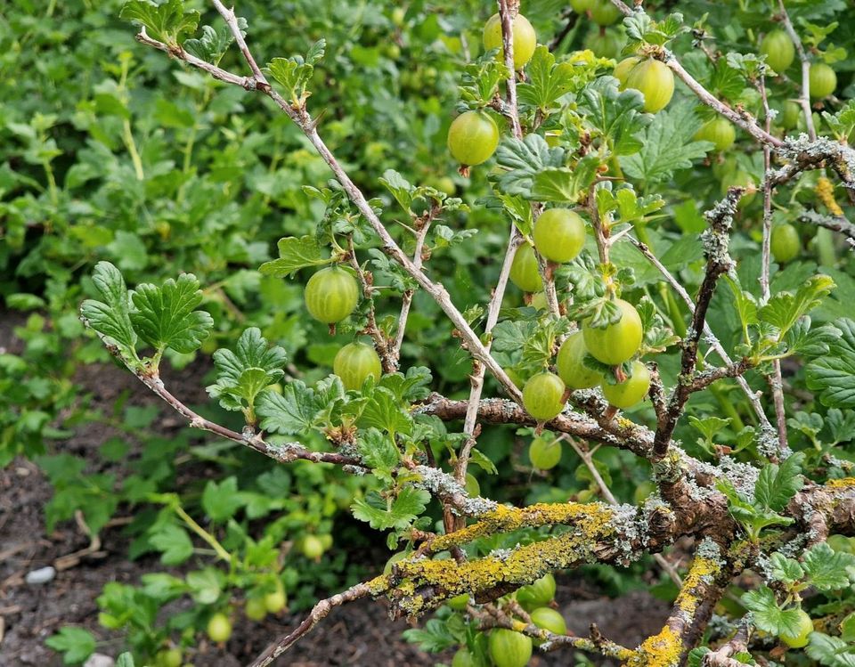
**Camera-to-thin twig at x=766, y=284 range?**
The thin twig at x=766, y=284 sits about 19.4 inches away.

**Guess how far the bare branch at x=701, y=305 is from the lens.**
Maybe 16.0 inches.

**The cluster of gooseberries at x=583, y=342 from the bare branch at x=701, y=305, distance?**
Straight line: 1.5 inches.

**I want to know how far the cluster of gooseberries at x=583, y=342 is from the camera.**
That's 16.2 inches.

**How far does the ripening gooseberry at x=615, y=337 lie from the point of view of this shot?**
Depth: 15.3 inches.

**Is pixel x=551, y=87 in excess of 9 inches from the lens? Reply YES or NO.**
YES

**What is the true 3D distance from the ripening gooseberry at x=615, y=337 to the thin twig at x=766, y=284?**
I get 4.9 inches.

